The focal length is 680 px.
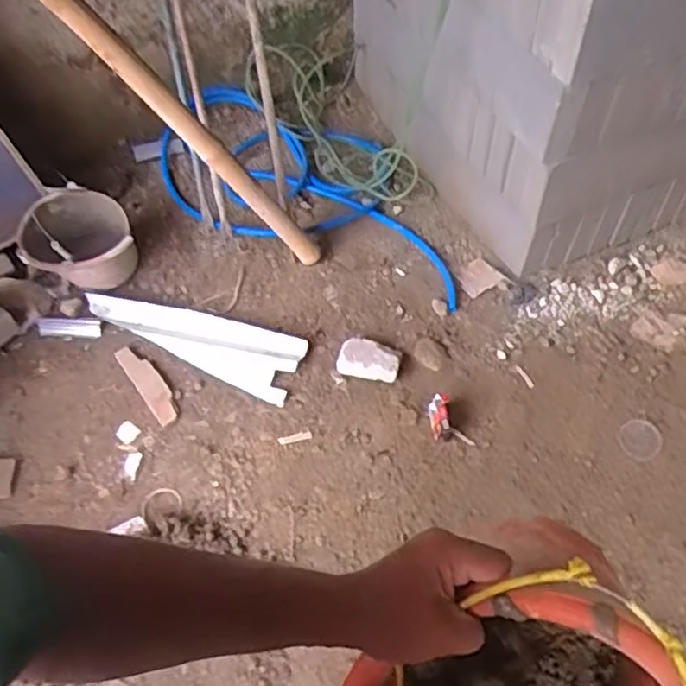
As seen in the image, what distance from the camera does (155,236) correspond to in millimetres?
1934

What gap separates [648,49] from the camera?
1.326m

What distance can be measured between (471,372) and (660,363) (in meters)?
0.469

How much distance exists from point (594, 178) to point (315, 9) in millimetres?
988

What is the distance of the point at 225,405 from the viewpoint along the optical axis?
162.8 centimetres

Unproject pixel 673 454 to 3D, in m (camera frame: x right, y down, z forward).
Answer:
(0.744, 0.252, 1.495)

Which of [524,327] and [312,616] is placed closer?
[312,616]

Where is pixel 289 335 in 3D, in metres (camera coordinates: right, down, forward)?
(-0.129, -0.017, 1.672)

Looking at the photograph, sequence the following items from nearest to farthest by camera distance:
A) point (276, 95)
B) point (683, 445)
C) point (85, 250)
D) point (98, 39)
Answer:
point (98, 39), point (683, 445), point (85, 250), point (276, 95)

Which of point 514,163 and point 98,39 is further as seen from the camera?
point 514,163

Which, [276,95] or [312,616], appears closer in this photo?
[312,616]

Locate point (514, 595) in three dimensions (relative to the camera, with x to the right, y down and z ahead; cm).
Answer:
(11.2, 16.4, 43.3)

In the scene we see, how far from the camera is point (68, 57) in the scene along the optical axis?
1.830 m

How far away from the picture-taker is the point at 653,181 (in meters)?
1.696

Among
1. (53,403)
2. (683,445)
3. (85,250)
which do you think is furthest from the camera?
(85,250)

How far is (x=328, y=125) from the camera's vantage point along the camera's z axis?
2.259 m

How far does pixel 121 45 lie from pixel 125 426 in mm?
822

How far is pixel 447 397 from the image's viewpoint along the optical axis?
5.056 ft

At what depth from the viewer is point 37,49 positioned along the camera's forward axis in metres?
1.841

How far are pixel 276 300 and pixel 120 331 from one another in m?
0.417

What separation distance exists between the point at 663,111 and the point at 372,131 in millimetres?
987

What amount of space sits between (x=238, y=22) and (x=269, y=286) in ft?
2.329

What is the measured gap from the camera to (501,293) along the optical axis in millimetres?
1773
